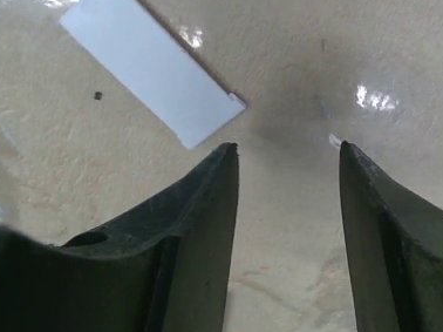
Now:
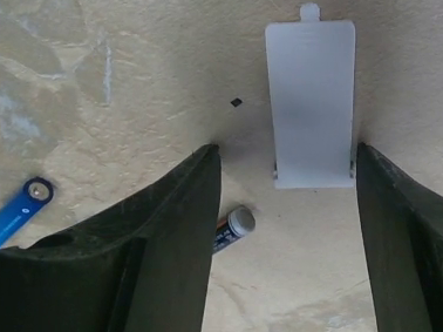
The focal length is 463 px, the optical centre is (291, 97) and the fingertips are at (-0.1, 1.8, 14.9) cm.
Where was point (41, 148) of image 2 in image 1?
[11, 220]
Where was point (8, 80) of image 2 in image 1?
out of view
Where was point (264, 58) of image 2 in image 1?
[84, 47]
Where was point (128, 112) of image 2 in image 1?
[39, 152]
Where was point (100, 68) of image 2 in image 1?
out of view
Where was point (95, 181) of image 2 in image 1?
[65, 228]
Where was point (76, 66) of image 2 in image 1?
out of view
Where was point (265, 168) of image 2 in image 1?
[167, 139]
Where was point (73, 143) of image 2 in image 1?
[26, 203]
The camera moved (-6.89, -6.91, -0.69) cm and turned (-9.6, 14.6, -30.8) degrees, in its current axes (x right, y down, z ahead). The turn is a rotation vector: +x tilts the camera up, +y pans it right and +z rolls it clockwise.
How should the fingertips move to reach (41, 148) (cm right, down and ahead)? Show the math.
In image 1: (11, 220)
Lens distortion: small
Corrected for the turn = (11, 220) rotated by (9.6, -14.6, 30.8) degrees = (-188, -70)
Shift in x = -188 − 41 = -229 px
Pixels from centre = -188 − 291 = -479 px
Depth = (focal length × move right − pixels from centre × move ahead) / shift = (463 × (-6.89) − (-479) × (-0.69)) / (-229) = (-3190.07 − 330.51) / (-229) = -3520.58 / (-229) = 15.4 cm
Right of the camera = (x − centre x) × depth / focal length = (41 − 291) × 15.4 / 463 = -8.3 cm
Down from the camera = (y − centre y) × depth / focal length = (148 − 97) × 15.4 / 463 = 1.7 cm
From the fingertips = (right, down, depth) − fingertips = (-8.3, 1.7, 15.4) − (-0.1, 1.8, 14.9) = (-8.2, -0.1, 0.5) cm
Between the fingers? no
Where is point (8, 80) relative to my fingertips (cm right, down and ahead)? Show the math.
In image 1: out of view, so can't triangulate
Depth by eye ≈ 13.6 cm
Right of the camera = (x − centre x) × depth / focal length = (8 − 291) × 13.6 / 463 = -8.3 cm
Down from the camera = (y − centre y) × depth / focal length = (80 − 97) × 13.6 / 463 = -0.5 cm
From the fingertips = (right, down, depth) − fingertips = (-8.3, -0.5, 13.6) − (-0.1, 1.8, 14.9) = (-8.2, -2.3, -1.3) cm
Between the fingers? no
